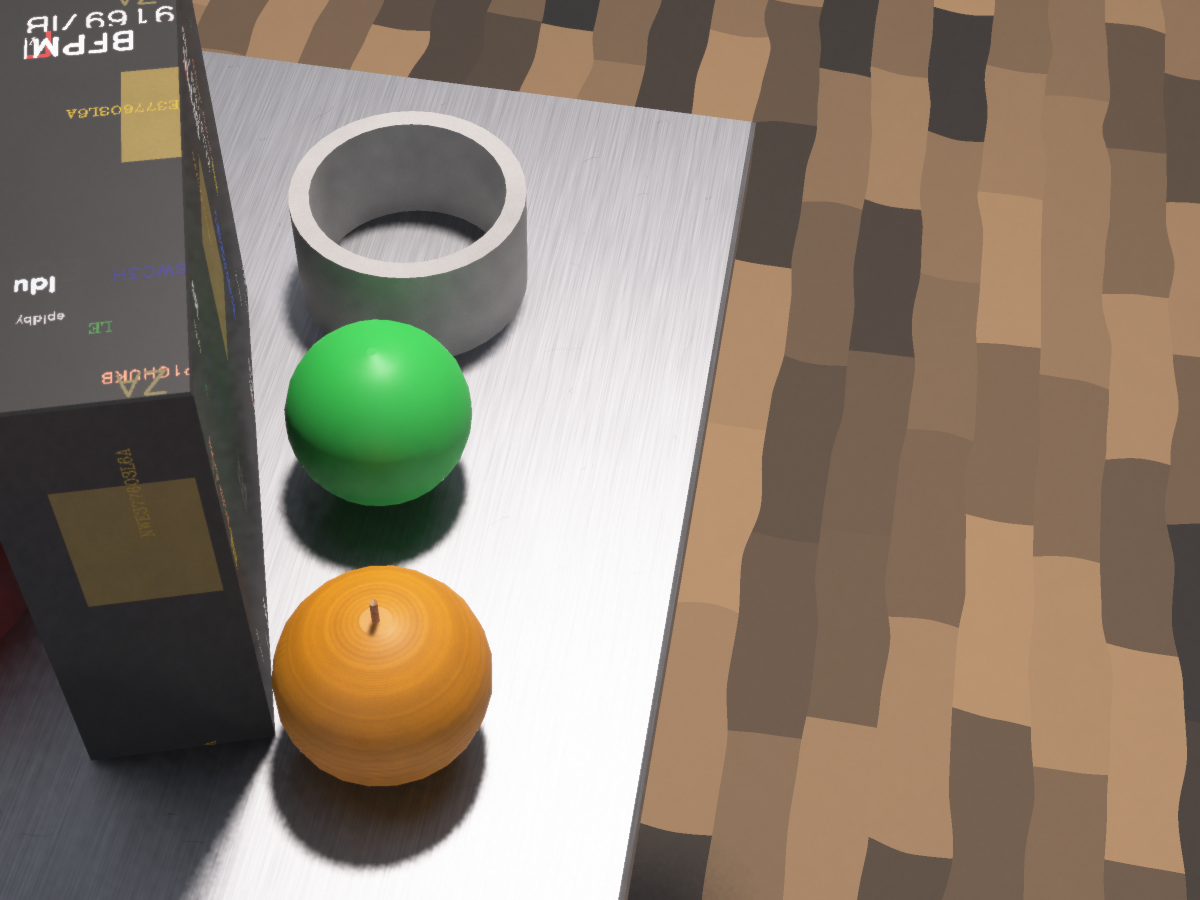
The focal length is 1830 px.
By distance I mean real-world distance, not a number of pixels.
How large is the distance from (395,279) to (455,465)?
76mm

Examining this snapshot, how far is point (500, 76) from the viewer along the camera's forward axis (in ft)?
5.70

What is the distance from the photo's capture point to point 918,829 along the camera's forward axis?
1.27 metres

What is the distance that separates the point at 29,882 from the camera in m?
0.58

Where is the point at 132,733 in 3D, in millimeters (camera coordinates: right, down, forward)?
(-152, 92, 597)

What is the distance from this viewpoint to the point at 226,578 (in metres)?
0.54

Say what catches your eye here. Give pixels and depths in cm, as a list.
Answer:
- ball [378, 412]: 62.4 cm

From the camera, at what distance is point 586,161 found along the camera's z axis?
2.584ft

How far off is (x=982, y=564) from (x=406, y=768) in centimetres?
90.6

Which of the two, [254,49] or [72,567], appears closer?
[72,567]

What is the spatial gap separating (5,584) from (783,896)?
29.04 inches

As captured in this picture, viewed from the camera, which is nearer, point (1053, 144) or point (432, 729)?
point (432, 729)

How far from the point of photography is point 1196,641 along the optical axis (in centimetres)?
136.6

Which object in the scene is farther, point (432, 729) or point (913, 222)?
point (913, 222)

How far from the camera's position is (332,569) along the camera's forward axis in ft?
2.15

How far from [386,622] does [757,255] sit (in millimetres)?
1078

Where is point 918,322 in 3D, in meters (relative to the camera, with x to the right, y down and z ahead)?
(0.270, -0.108, 1.557)

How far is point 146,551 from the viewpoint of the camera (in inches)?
20.50
